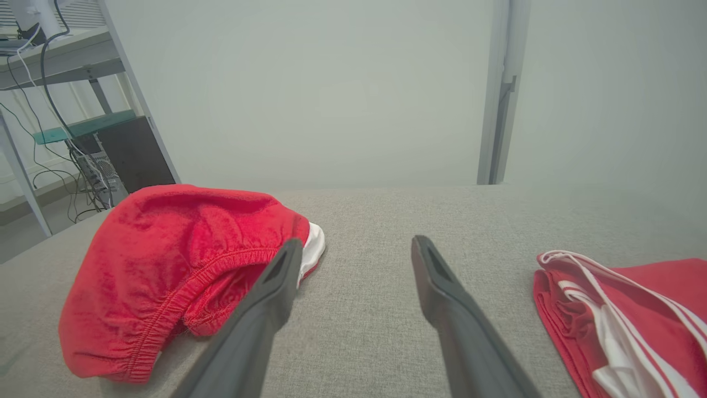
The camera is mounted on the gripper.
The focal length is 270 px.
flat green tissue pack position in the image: not in the image
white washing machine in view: false
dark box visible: true
